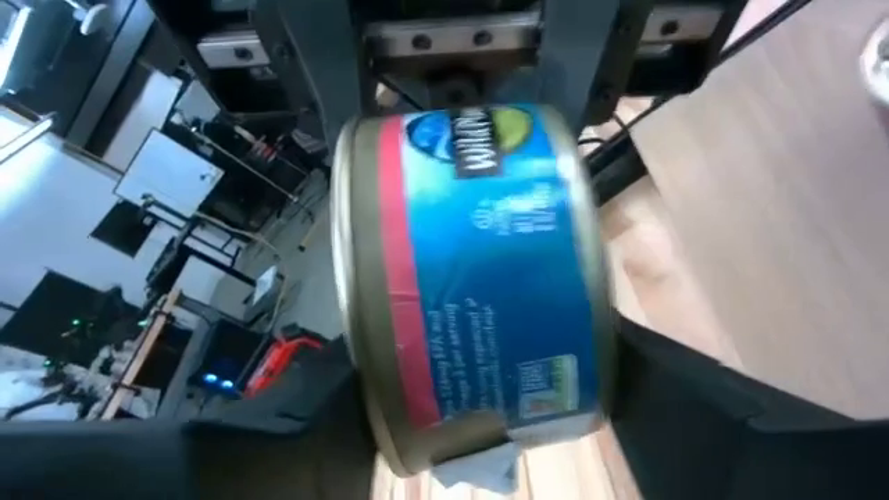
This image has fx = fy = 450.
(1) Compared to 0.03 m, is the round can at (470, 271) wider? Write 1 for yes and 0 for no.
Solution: 1
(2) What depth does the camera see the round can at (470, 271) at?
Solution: 0.075 m
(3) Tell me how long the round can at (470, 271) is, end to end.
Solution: 0.065 m
